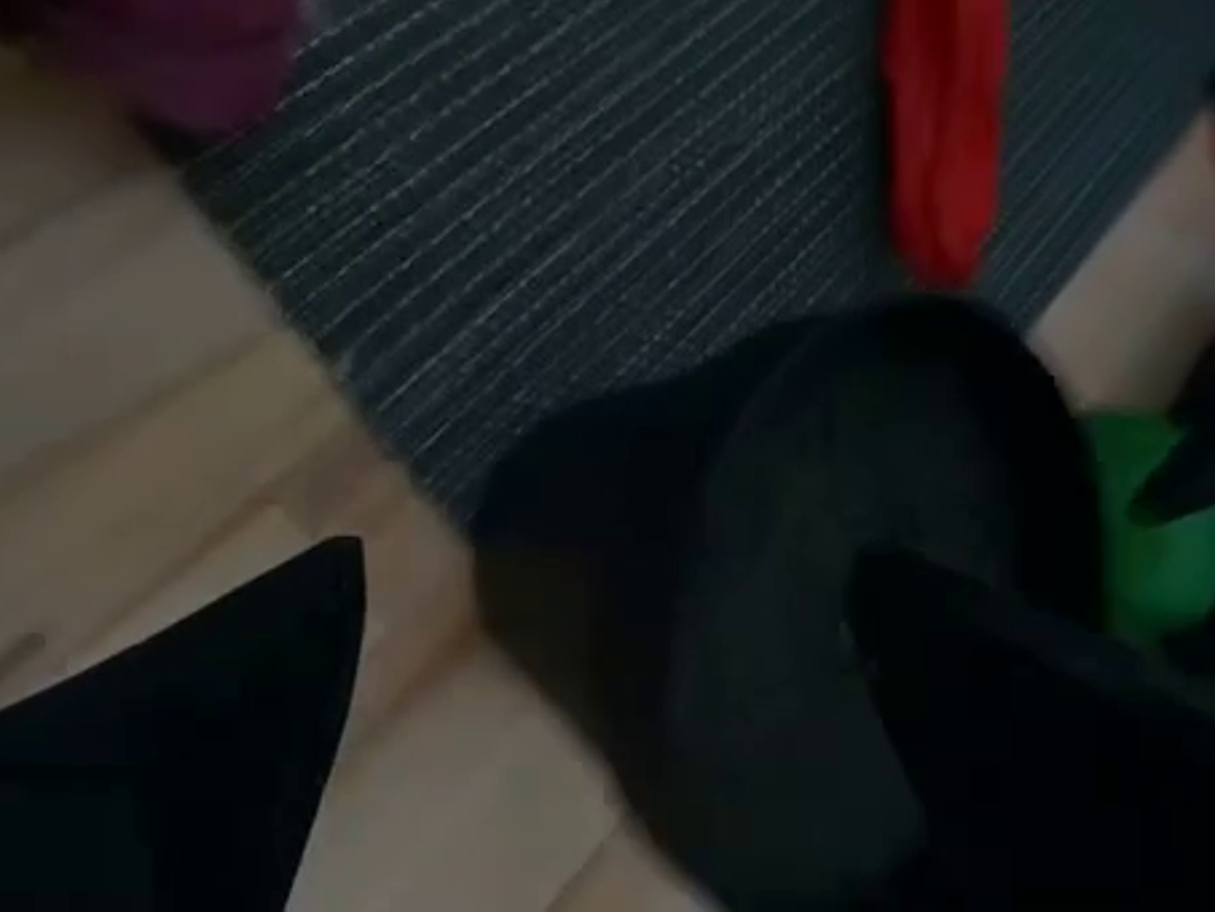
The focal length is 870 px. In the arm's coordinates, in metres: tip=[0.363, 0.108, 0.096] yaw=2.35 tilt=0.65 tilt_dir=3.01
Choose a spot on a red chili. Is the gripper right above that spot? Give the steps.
Red chili: pixel (945, 108)
Where the gripper would land: (354, 534)
Offset right in the image ≈ 0.181 m
Offset up in the image ≈ 0.128 m
Image right, in the arm's axes = (cos(yaw), sin(yaw)) = (cos(2.35), sin(2.35)) = (-0.703, 0.711)
Image up, in the arm's axes = (-sin(yaw), cos(yaw)) = (-0.711, -0.703)
Move = offset right * image right + offset up * image up = 0.181 * (-0.703, 0.711) + 0.128 * (-0.711, -0.703) = (-0.218, 0.039) m
New position = tip + move = (0.363, 0.108) + (-0.218, 0.039) = (0.145, 0.147) m
Length of the move = sqrt((-0.218)^2 + 0.039^2) = 0.221 m
Lined up (within 0.02 m)? 0.221 >= 0.02, so no
